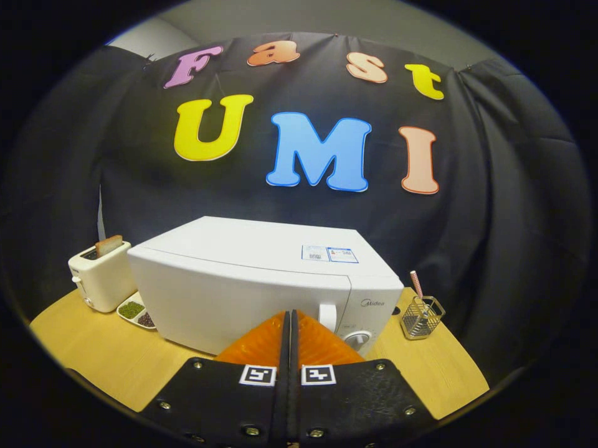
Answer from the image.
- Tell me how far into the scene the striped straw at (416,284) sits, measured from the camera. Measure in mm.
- 390 mm.
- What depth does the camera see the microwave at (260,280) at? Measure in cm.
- 21.5 cm.
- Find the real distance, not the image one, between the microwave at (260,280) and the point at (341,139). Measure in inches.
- 24.5 in.
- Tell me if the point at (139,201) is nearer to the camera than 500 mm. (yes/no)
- No.
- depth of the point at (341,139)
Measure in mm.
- 641 mm.
